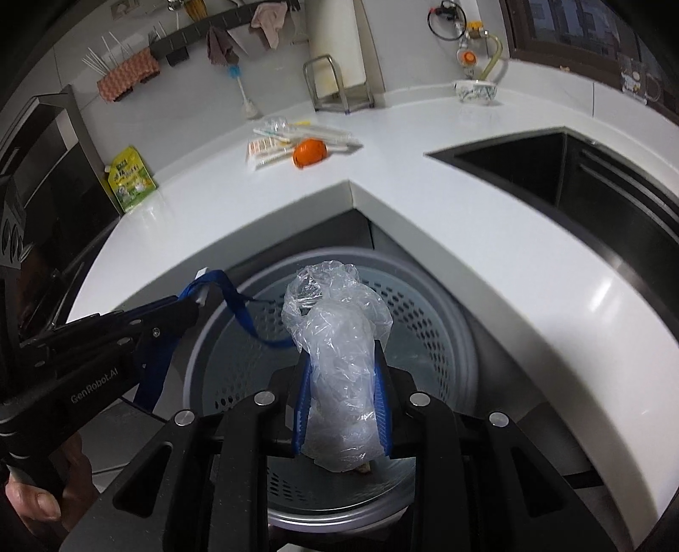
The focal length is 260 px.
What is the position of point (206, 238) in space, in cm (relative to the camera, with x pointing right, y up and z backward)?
(-14.0, 5.3, -24.4)

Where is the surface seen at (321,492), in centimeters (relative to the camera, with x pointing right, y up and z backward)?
(-2.0, -20.7, -20.8)

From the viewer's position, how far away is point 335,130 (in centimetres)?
32.3

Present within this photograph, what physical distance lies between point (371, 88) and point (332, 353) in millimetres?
665

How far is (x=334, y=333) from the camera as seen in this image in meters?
0.112

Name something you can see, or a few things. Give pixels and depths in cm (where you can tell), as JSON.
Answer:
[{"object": "bin", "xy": [429, 297], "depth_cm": 22.0}, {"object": "black sink", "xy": [572, 169]}, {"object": "strap", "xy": [238, 309]}, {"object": "crumpled clear plastic bag", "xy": [335, 335]}]

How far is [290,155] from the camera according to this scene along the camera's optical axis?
35.3 centimetres

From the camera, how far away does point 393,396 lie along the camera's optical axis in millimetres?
83

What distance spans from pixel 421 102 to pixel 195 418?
70.9 centimetres

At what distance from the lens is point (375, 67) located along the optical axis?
0.445 meters

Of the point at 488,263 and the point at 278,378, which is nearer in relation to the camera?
the point at 278,378

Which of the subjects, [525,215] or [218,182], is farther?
[218,182]

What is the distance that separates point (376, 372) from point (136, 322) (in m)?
0.119

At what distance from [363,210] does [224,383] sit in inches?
9.51

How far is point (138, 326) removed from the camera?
0.101 m

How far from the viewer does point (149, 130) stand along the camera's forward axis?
0.491 meters

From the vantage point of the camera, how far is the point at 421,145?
284mm

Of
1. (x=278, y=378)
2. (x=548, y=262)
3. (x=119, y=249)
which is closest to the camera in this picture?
(x=278, y=378)
